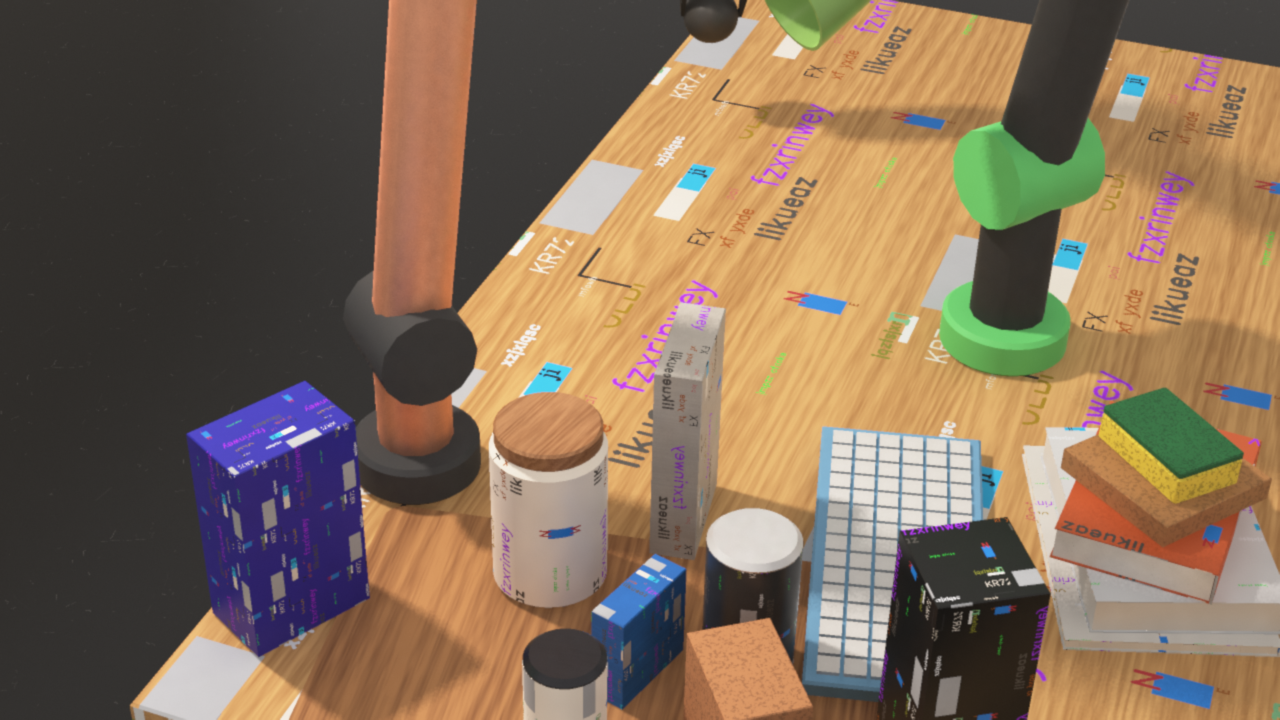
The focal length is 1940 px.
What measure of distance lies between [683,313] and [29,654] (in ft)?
5.183

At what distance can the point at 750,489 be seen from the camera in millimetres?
1556

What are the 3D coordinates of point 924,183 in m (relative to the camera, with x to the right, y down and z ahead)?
(0.288, -0.178, 1.962)

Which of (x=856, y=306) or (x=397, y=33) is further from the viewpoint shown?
(x=856, y=306)

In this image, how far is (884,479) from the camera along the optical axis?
1.540 m

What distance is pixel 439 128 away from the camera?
4.499 ft

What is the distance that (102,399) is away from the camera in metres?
3.174

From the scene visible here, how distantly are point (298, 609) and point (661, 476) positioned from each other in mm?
281

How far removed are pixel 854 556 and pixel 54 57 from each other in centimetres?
316.5

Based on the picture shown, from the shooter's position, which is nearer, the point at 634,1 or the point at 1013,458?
the point at 1013,458

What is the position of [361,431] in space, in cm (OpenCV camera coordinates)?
(-22.2, 5.7, 155.0)

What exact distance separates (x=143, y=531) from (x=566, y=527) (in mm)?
1675

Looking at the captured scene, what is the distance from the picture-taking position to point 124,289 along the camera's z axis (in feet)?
11.290

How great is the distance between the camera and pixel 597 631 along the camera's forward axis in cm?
132.6

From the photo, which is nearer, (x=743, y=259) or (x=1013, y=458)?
(x=1013, y=458)

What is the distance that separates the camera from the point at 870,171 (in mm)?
1980

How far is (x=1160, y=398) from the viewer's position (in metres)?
1.466

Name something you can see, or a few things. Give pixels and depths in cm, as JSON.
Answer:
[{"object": "jar", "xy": [549, 499], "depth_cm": 136.9}, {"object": "ball", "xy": [711, 19], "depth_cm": 196.4}]
